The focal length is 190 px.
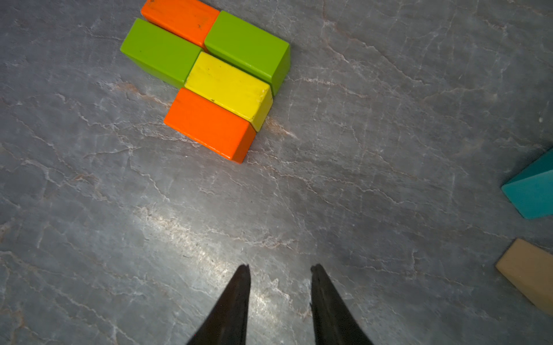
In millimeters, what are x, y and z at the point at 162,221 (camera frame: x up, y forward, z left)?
(-43, 167, 99)

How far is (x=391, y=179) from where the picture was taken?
0.16 m

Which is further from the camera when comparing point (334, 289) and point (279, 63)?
point (279, 63)

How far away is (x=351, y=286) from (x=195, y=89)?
0.616 ft

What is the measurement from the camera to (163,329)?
15.8cm

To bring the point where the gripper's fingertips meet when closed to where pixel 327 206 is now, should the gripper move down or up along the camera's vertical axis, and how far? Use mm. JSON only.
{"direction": "up", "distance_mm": 21}

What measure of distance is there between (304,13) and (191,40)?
10.6 cm

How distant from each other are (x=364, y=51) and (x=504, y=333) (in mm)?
235

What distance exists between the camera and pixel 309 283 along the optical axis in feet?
0.51

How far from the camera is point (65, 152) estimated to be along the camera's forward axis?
0.586ft

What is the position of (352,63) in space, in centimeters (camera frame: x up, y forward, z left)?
(8.8, 17.3, -6.7)

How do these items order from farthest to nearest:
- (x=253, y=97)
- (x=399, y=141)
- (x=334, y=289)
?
(x=399, y=141), (x=253, y=97), (x=334, y=289)

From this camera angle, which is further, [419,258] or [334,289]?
[419,258]

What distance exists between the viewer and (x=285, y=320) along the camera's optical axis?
154mm

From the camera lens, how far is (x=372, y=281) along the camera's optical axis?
0.506 ft

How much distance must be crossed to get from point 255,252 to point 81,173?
17.2 cm

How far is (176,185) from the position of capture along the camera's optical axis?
0.17 meters

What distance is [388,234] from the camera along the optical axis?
0.16m

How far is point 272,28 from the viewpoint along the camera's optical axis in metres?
0.18

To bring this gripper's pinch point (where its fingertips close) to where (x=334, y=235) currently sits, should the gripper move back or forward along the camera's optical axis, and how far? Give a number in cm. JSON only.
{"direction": "forward", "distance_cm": 6.4}

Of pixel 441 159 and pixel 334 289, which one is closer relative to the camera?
pixel 334 289

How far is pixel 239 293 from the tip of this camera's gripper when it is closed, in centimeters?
2.6

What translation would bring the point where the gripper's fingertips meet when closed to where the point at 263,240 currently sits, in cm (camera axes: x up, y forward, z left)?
(-0.5, 6.6, 1.2)

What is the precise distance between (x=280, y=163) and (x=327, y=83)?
0.08 meters

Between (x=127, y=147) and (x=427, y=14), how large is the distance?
11.59 inches

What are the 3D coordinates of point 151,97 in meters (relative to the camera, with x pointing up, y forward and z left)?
(0.061, 0.180, 0.117)

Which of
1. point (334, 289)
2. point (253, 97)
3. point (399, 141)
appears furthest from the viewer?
point (399, 141)
